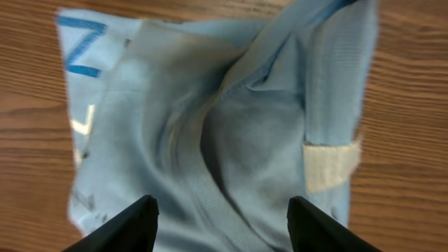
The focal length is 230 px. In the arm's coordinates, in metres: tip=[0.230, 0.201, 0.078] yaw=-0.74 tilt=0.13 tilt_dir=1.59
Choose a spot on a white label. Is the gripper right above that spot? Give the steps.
White label: pixel (329, 164)
Where the gripper would land: (231, 139)
Offset right in the picture ≈ 0.072 m
Offset up in the picture ≈ -0.018 m
Picture right, in the arm's axes = (cos(yaw), sin(yaw)) = (cos(-0.74), sin(-0.74)) = (0.738, -0.674)
Picture up, in the arm's axes = (-sin(yaw), cos(yaw)) = (0.674, 0.738)
Move = offset right × picture right + offset up × picture up = 0.072 × (0.738, -0.674) + (-0.018) × (0.674, 0.738) = (0.041, -0.062) m
Goal = tip + move = (0.230, 0.201) + (0.041, -0.062) = (0.271, 0.139) m
Length of the move = √(0.041² + (-0.062)²) = 0.074 m
Lined up (within 0.02 m)? 0.074 ≥ 0.02, so no
